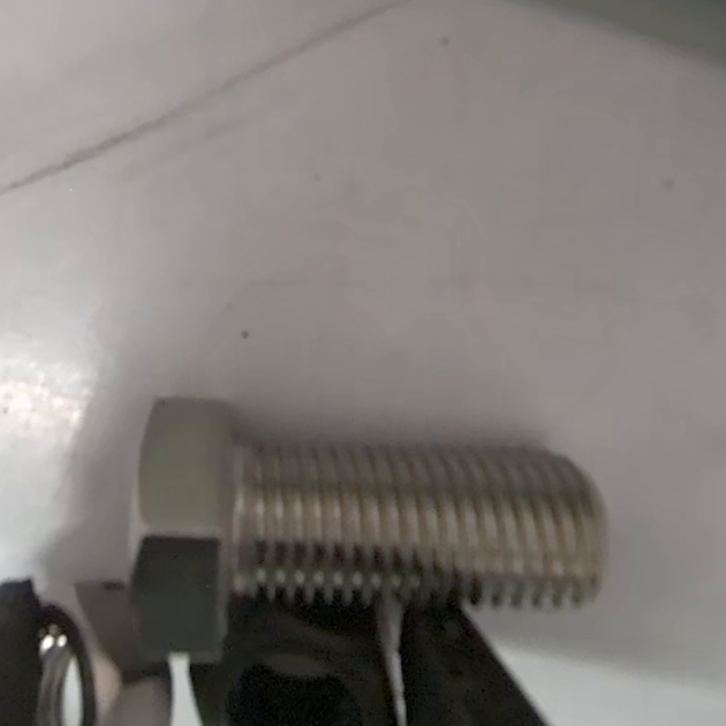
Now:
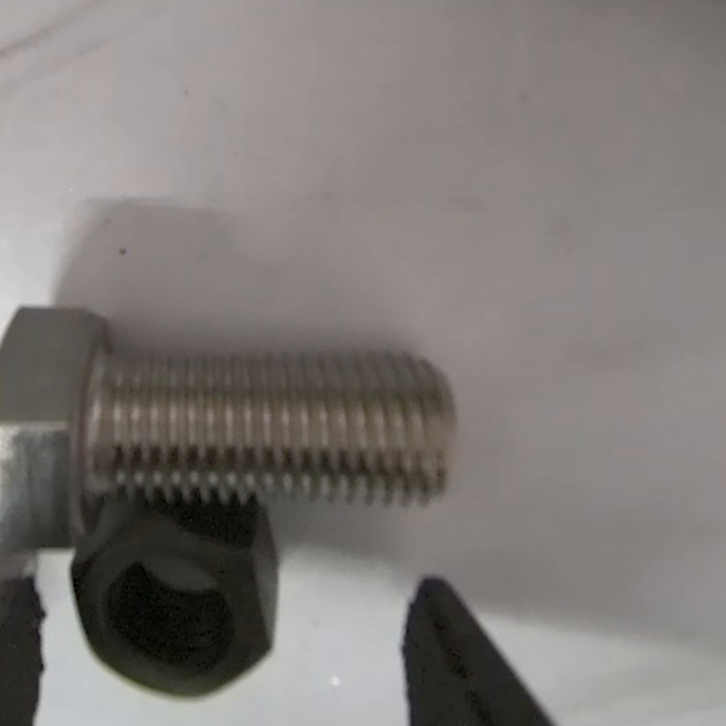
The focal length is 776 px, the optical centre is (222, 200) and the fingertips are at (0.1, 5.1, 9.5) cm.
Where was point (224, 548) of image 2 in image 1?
[348, 639]
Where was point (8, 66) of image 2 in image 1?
[133, 148]
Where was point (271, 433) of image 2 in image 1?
[418, 535]
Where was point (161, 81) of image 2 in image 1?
[291, 165]
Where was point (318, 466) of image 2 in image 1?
[466, 568]
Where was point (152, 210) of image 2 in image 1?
[276, 294]
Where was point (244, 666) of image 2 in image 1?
out of view
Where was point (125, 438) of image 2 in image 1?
[268, 535]
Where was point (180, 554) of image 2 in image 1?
[304, 647]
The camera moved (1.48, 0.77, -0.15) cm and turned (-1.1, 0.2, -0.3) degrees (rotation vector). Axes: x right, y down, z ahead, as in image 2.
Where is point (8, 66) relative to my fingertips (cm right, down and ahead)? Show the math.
Match in image 1: (133, 148)
Lens distortion: small
Without the rotation = (133, 148) rotated by (1.1, -0.2, 0.3) degrees = (130, 133)
Disparity in x = 130 - 8 = 122 px
Pixels from centre = 130 - 222 = -92 px
Depth = (focal length × move right - pixels from centre × move ahead) / disparity = (776 × 1.48 - (-92) × (-0.15)) / 122 = (1148.48 - 13.8) / 122 = 1134.68 / 122 = 9.3 cm
Right of the camera = (x - centre x) × depth / focal length = (8 - 222) × 9.3 / 776 = -2.6 cm
Down from the camera = (y - centre y) × depth / focal length = (66 - 200) × 9.3 / 776 = -1.6 cm
From the fingertips = (right, down, depth) - fingertips = (-2.6, -1.6, 9.3) - (0.1, 5.1, 9.5) = (-2.7, -6.7, -0.2) cm
Between the fingers? no
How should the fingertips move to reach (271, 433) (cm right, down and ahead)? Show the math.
Match in image 1: (418, 535)
Lens distortion: small
Without the rotation = (418, 535) rotated by (1.1, -0.2, 0.3) degrees = (412, 518)
Disparity in x = 412 - 271 = 141 px
Pixels from centre = 412 - 222 = 190 px
Depth = (focal length × move right - pixels from centre × move ahead) / disparity = (776 × 1.48 - 190 × (-0.15)) / 141 = (1148.48 - (-28.5)) / 141 = 1176.98 / 141 = 8.3 cm
Right of the camera ≈ 0.5 cm
Down from the camera ≈ 2.3 cm
From the fingertips = (right, down, depth) - fingertips = (0.5, 2.3, 8.3) - (0.1, 5.1, 9.5) = (0.4, -2.8, -1.2) cm
Between the fingers? no
